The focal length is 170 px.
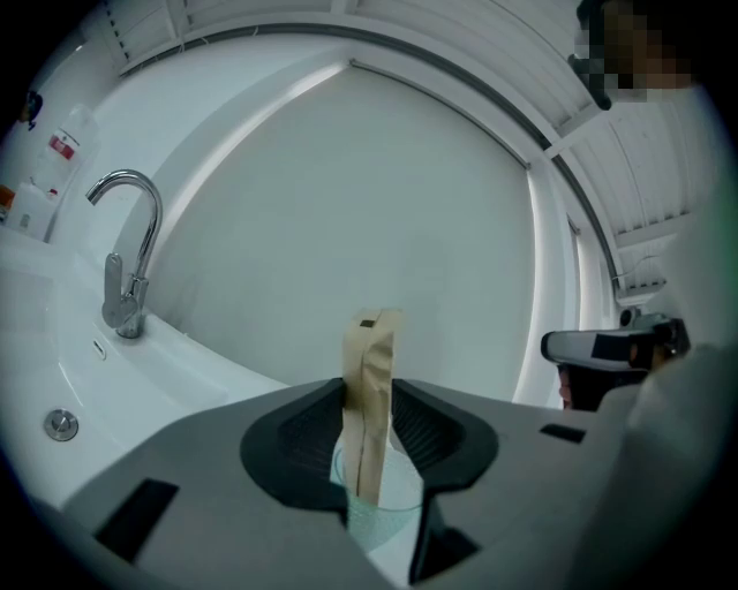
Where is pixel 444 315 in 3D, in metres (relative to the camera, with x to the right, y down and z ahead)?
(0.254, 0.071, 0.562)

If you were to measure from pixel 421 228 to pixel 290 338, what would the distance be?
1.777 ft

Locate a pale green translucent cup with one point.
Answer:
(389, 522)

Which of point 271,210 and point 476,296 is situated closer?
point 271,210

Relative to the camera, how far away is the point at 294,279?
0.448 meters

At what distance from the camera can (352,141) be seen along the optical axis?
1.793 feet

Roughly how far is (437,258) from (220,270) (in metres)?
0.678

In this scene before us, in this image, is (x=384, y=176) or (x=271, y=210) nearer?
(x=271, y=210)

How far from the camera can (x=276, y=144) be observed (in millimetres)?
470

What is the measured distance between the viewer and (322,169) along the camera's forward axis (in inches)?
19.80

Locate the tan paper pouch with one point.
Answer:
[373,393]

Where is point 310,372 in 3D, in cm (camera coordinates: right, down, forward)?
(-15.8, 21.2, 43.2)

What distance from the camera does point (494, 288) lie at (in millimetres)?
647

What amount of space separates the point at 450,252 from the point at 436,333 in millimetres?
297

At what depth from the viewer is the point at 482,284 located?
2.061ft

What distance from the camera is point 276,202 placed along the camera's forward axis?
455mm

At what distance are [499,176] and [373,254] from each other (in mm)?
1012

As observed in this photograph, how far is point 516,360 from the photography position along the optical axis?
2.183ft

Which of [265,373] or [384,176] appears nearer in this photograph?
[265,373]
